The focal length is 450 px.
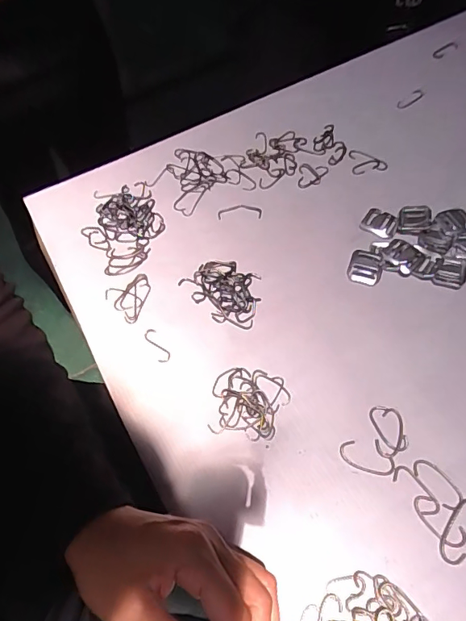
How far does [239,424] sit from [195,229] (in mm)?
208

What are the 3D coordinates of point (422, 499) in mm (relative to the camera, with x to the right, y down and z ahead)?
(138, 138, 329)

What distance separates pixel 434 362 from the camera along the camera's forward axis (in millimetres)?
384

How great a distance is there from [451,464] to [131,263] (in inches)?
12.97

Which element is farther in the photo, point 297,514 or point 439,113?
point 439,113

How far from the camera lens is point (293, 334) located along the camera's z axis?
0.404 meters

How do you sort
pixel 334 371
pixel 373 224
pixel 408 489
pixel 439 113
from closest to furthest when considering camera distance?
pixel 408 489
pixel 334 371
pixel 373 224
pixel 439 113

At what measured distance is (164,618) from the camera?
225 mm

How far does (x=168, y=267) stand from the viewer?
440 millimetres

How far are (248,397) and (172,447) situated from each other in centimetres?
7.3

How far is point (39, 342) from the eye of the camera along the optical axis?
318 millimetres

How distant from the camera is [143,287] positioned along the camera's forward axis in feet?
1.408

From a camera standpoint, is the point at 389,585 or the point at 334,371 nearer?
the point at 389,585

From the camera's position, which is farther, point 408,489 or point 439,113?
point 439,113

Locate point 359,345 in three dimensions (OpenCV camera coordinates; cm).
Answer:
(11.0, 3.1, 39.3)

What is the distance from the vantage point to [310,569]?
1.020 feet

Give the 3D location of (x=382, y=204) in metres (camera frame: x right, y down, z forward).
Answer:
(0.154, -0.109, 0.465)

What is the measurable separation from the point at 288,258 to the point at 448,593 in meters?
0.294

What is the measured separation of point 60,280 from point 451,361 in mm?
366

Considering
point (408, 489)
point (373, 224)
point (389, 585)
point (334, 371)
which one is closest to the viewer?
point (389, 585)

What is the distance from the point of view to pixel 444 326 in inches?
15.70

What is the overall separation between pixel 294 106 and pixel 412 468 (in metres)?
0.447

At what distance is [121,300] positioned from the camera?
0.425m
